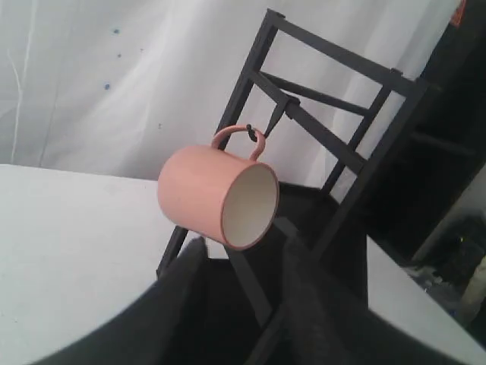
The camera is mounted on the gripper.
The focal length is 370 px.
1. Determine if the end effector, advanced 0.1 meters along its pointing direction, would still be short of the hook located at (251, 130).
Yes
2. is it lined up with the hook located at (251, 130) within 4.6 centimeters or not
Yes
